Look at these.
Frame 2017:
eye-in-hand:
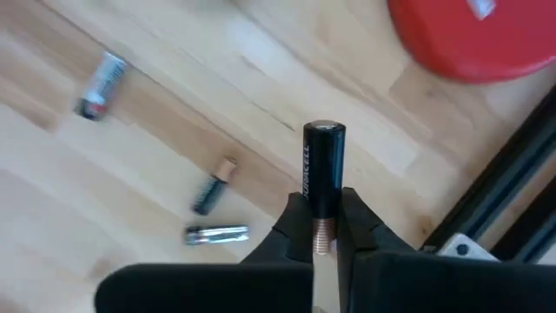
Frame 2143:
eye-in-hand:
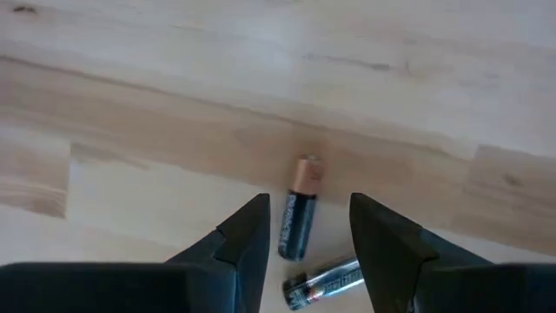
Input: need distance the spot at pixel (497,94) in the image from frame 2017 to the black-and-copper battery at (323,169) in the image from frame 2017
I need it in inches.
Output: Estimated: 8.2 inches.
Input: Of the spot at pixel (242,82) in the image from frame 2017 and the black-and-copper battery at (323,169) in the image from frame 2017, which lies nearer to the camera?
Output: Pretty sure it's the black-and-copper battery at (323,169) in the image from frame 2017.
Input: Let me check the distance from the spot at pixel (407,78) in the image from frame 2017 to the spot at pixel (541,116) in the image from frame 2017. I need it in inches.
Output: Looks like 4.2 inches.
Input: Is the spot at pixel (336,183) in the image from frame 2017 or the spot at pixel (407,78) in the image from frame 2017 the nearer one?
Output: I'd say the spot at pixel (336,183) in the image from frame 2017.
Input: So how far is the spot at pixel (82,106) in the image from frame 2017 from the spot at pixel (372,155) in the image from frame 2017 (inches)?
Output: 8.7 inches
